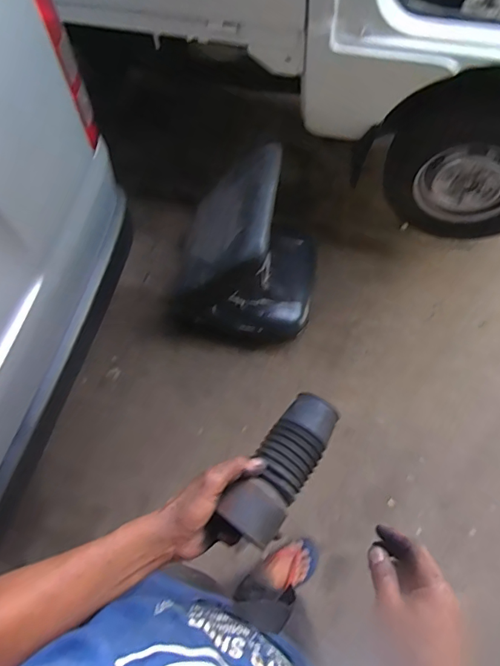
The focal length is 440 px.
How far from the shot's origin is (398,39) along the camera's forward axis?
3.556ft

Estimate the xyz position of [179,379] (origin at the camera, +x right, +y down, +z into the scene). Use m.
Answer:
(-0.236, 0.156, 1.462)

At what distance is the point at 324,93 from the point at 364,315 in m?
0.741

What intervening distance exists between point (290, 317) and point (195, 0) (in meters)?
1.232

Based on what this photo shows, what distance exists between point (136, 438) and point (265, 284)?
664mm

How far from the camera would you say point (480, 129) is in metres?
1.355

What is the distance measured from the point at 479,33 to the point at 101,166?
3.188 feet

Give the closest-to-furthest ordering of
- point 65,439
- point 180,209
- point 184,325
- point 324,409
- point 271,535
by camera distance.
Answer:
point 271,535
point 324,409
point 65,439
point 184,325
point 180,209

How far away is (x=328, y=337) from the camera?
1.553 metres

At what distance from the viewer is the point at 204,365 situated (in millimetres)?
1486

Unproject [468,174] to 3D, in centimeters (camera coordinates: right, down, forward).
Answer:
(67.3, -48.9, 134.8)

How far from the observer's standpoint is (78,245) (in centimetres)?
100.9

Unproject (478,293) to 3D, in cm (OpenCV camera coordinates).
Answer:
(85.3, -14.6, 162.8)

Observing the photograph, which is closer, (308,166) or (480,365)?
(480,365)

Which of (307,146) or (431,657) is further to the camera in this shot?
(307,146)

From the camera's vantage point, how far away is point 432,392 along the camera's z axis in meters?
1.481

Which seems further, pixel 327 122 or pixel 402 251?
pixel 402 251

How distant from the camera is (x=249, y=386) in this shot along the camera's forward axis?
149.2cm

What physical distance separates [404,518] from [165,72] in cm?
175.7

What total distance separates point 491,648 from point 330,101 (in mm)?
1601

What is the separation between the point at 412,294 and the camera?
1645 mm

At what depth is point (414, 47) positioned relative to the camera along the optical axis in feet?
3.567

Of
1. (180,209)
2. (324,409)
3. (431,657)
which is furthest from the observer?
(180,209)
